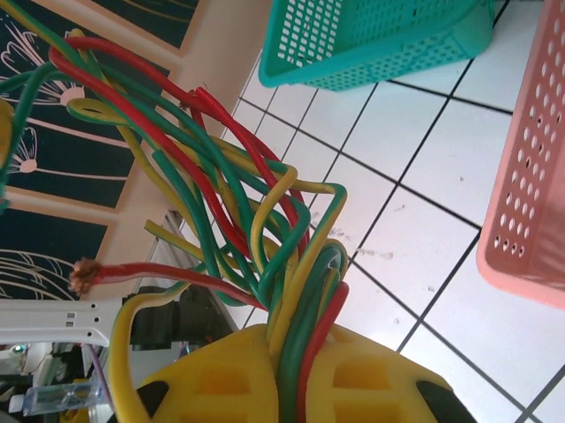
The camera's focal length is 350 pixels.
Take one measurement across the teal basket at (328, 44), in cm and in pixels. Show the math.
Actual size ~ 24.4 cm
Edges: (264, 45), (487, 45)
Apparent size = 487 - 264 = 223 px
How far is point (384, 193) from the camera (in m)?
0.384
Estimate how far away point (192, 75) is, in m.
0.683
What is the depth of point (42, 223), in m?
0.677
